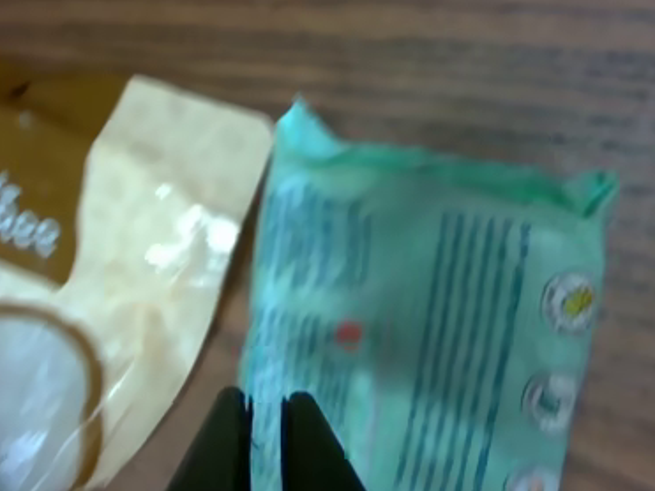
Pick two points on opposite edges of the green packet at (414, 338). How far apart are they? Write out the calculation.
Actual span ≈ 7.0 cm
Opposite edges: (250, 309), (586, 370)
Apparent span = √((586 − 250)² + (370 − 309)²) = 341 px
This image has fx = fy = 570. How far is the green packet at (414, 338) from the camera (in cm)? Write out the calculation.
Distance = focal length × actual span ÷ apparent span = 570 × 7.0 ÷ 341 = 11.7 cm
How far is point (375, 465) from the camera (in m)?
0.12
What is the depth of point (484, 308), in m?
0.11
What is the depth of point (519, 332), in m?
0.11
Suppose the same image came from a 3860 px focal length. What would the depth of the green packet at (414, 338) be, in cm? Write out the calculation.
Distance = focal length × actual span ÷ apparent span = 3860 × 7.0 ÷ 341 = 79.2 cm
